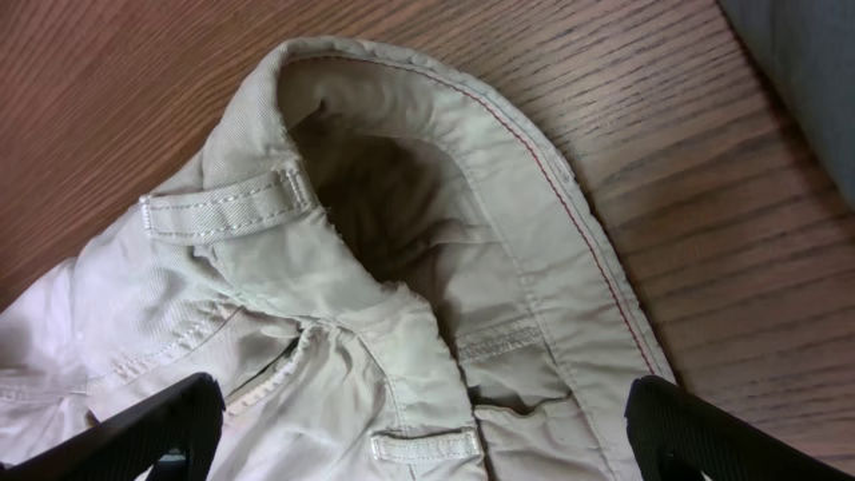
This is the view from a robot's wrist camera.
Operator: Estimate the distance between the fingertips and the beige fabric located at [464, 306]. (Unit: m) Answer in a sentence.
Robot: From the fingertips, the distance to the beige fabric located at [464, 306] comes to 0.083 metres.
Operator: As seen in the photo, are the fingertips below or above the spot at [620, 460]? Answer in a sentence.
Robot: The fingertips appear above the spot at [620, 460] in the photo.
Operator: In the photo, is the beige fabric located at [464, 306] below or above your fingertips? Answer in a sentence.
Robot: The beige fabric located at [464, 306] appears above the fingertips in the photo.
